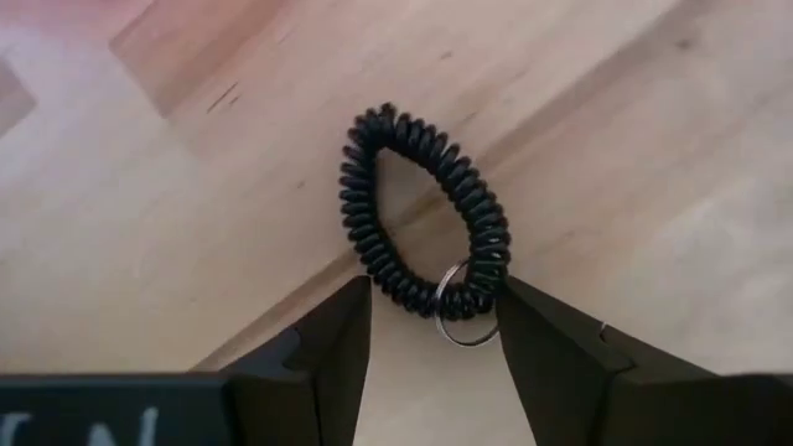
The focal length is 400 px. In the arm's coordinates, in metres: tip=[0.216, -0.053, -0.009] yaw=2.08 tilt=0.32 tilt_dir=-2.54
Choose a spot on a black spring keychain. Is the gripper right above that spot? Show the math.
Black spring keychain: pixel (447, 301)
Spot straight below the gripper: (436, 296)
Offset right in the picture ≈ 0.002 m
Offset up in the picture ≈ 0.000 m
Picture right, in the arm's axes = (cos(yaw), sin(yaw)) = (cos(2.08), sin(2.08)) = (-0.487, 0.873)
Picture up, in the arm's axes = (-sin(yaw), cos(yaw)) = (-0.873, -0.487)
Move = offset right × picture right + offset up × picture up = 0.002 × (-0.487, 0.873) + 0.000 × (-0.873, -0.487) = (-0.001, 0.002) m
New position = tip + move = (0.216, -0.053) + (-0.001, 0.002) = (0.215, -0.051) m
Length of the move = √((-0.001)² + 0.002²) = 0.002 m
Lined up (within 0.02 m)? 0.002 < 0.02, so yes
